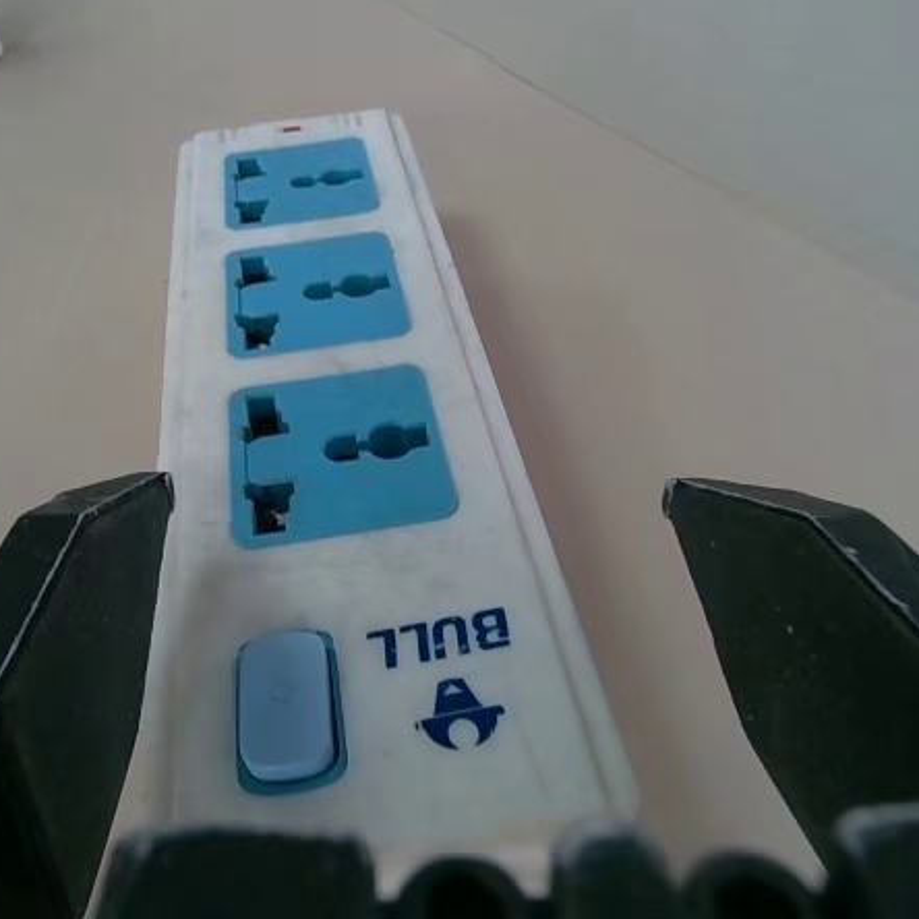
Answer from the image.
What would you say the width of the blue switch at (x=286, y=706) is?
1.2 centimetres
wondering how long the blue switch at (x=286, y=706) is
1.9 centimetres
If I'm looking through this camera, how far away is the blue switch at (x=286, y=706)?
9.5 centimetres
